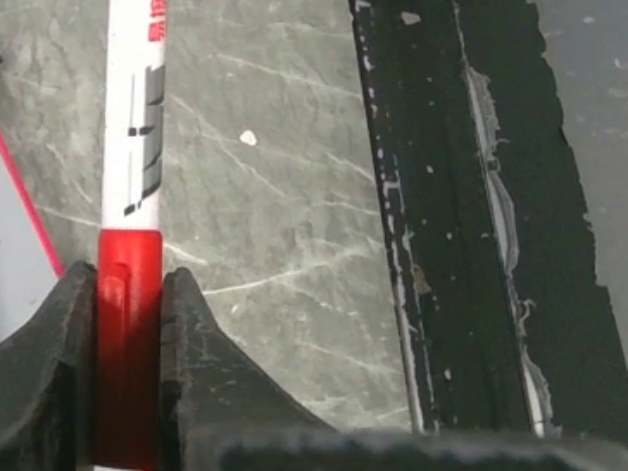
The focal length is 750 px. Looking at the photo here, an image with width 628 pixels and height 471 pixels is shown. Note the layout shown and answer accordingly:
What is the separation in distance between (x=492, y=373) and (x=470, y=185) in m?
0.11

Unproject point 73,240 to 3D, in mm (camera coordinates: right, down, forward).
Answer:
(-139, 3, 416)

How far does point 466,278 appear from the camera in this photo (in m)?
0.44

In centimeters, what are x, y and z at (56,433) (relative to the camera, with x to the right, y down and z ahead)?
(-2.8, 2.1, 7.8)

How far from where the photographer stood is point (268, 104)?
45.5cm

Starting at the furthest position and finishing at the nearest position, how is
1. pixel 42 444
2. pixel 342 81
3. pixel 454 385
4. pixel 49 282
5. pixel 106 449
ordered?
pixel 342 81
pixel 454 385
pixel 49 282
pixel 106 449
pixel 42 444

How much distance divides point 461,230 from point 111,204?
0.35m

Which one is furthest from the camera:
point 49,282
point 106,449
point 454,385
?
point 454,385

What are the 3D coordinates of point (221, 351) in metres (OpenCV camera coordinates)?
(-0.013, 0.016, 0.101)

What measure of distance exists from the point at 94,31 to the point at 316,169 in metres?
0.17

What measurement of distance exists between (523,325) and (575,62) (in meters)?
0.17

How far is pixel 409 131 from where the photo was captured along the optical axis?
18.20 inches

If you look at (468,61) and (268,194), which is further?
(468,61)

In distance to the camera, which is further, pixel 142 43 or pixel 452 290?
pixel 452 290

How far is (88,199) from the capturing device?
423mm

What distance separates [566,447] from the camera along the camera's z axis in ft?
0.12

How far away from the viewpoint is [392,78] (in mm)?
470

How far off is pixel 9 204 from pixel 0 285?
0.183 ft

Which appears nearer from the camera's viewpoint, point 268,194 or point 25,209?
point 25,209

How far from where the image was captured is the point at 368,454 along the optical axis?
0.117 feet

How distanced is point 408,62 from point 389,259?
0.12m

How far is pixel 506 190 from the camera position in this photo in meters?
0.46

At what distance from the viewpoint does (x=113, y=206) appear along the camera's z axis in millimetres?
119
